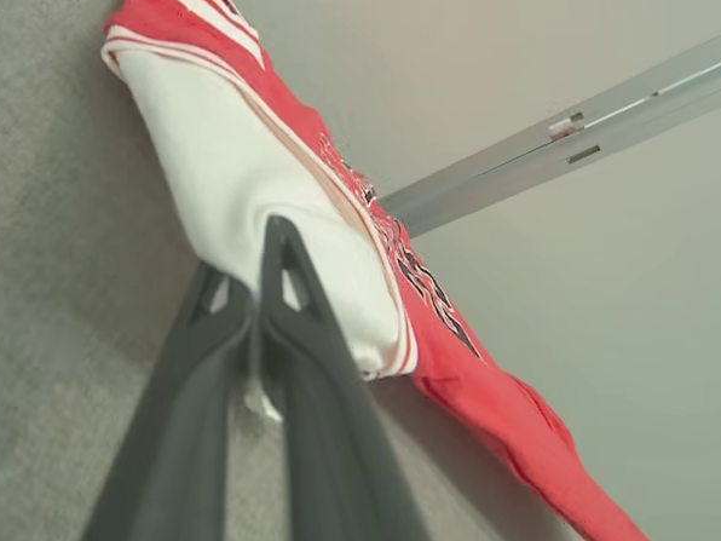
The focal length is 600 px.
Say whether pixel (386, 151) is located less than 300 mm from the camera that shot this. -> No.
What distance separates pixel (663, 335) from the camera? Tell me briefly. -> I'd estimate 852 mm.
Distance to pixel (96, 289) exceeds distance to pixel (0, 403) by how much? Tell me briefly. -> Just about 34 mm.
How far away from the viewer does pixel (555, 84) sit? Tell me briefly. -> It's roughly 645 mm from the lens.
